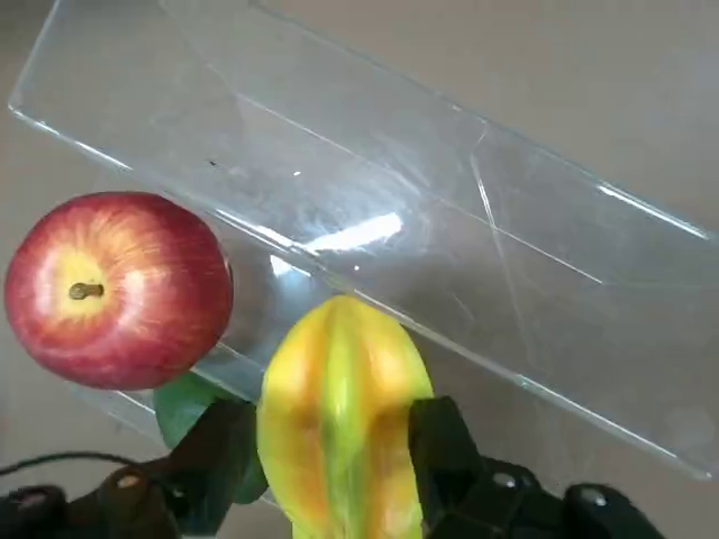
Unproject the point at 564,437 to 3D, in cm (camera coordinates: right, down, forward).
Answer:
(14.0, 11.4, 30.0)

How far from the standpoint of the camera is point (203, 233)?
173mm

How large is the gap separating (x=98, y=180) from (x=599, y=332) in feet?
1.22

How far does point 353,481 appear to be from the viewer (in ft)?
0.50

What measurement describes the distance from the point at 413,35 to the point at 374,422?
0.855 ft

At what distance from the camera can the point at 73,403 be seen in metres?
0.32

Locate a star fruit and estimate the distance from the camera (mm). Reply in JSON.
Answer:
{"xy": [343, 416], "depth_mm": 152}

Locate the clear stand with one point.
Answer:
(472, 226)

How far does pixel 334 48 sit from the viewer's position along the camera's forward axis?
29.9cm

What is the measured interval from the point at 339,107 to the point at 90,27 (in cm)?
18.9

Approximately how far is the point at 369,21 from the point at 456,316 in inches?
8.35

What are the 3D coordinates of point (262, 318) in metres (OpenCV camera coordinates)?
(-0.071, 0.031, 0.309)

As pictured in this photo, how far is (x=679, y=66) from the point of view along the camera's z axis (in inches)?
11.30

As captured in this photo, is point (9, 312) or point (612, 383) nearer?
point (9, 312)

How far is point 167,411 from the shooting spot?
23.4 centimetres

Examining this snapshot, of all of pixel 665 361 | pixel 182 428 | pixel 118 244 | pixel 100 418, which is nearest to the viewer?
pixel 118 244

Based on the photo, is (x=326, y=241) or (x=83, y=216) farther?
(x=326, y=241)

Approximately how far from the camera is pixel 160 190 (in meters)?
0.31

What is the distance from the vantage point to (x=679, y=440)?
0.972 ft
